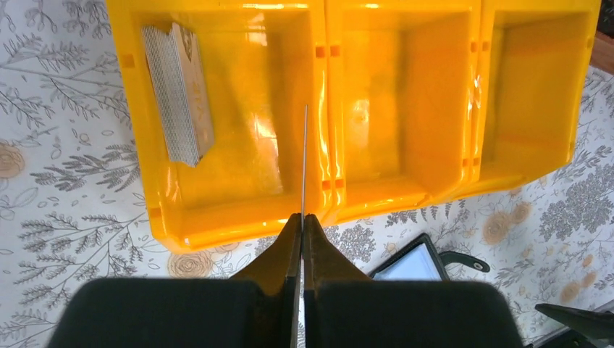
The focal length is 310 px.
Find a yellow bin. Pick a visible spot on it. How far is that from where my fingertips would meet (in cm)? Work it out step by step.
Where the fingertips would meet: at (304, 216), depth ≈ 14.9 cm
Yellow bin: at (224, 202), depth ≈ 28.2 cm
Forward = object depth - fingertip depth = 28.2 - 14.9 = 13.3 cm
Right of the fingertips ≈ -7.4 cm
Down from the fingertips ≈ 0.4 cm
Straight-line distance = √(forward² + right² + down²) = √(13.3² + (-7.4)² + 0.4²) = 15.2 cm
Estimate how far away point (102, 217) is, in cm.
25.6
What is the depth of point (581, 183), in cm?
42.7
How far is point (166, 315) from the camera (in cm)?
3.1
